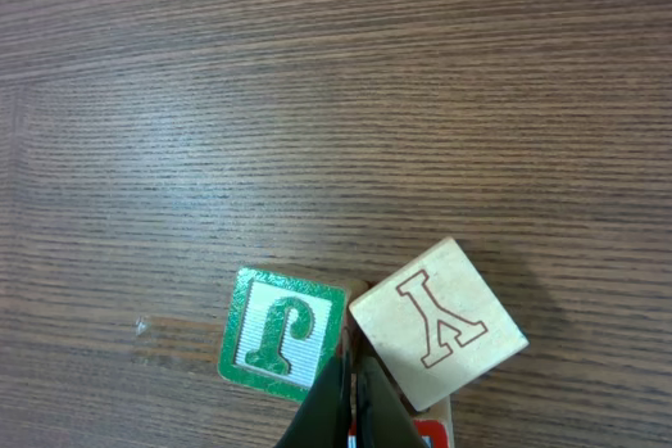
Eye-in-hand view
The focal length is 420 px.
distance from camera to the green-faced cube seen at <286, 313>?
10.4 centimetres, roughly.
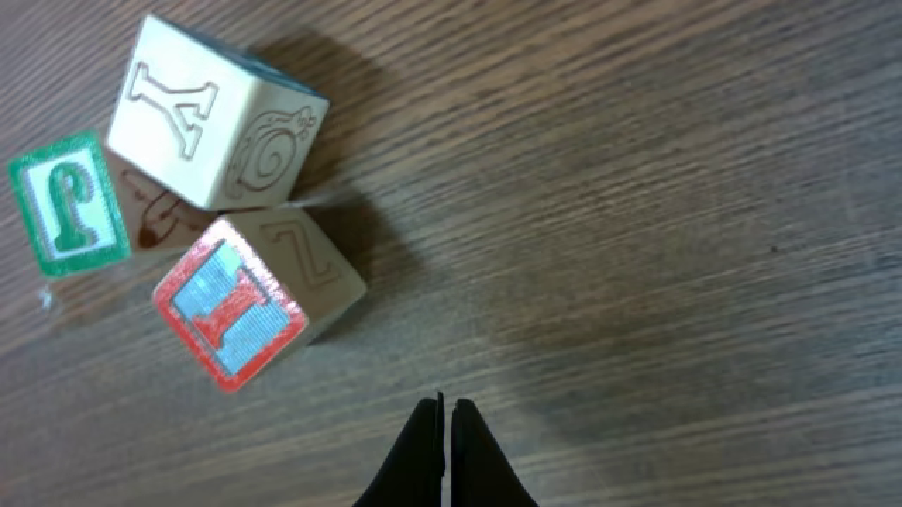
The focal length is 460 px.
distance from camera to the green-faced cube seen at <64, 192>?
10.4 centimetres, roughly.
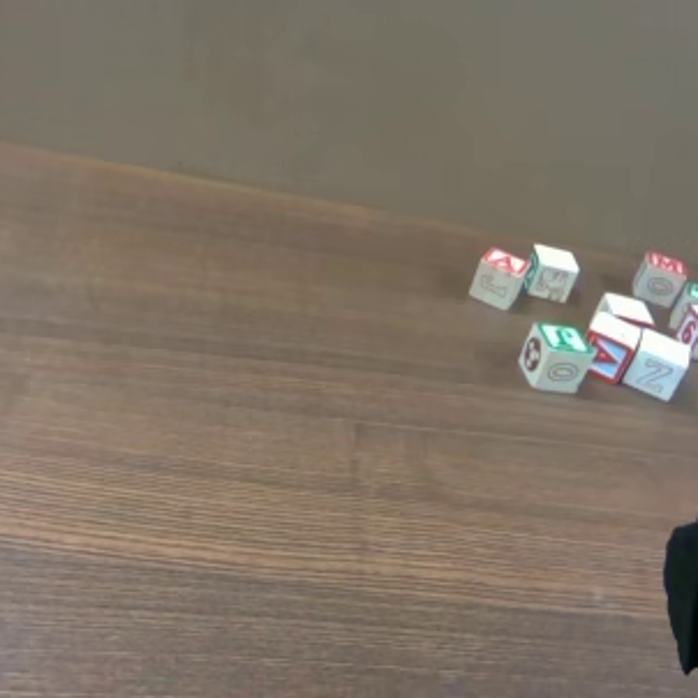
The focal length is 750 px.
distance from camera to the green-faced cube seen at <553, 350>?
44.0 centimetres, roughly.
